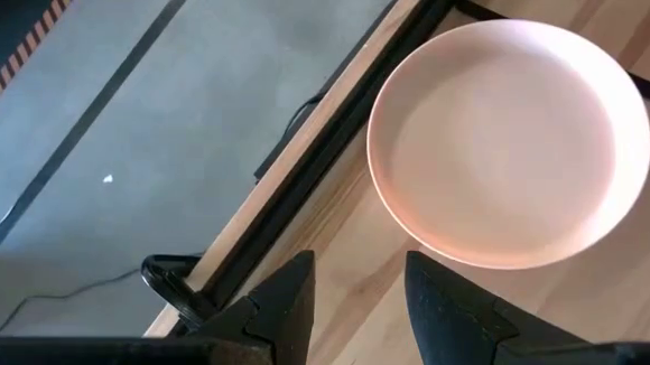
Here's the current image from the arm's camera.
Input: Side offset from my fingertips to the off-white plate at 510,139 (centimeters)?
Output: 12.5 cm to the right
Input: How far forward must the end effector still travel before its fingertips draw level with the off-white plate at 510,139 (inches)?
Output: 7.1 in
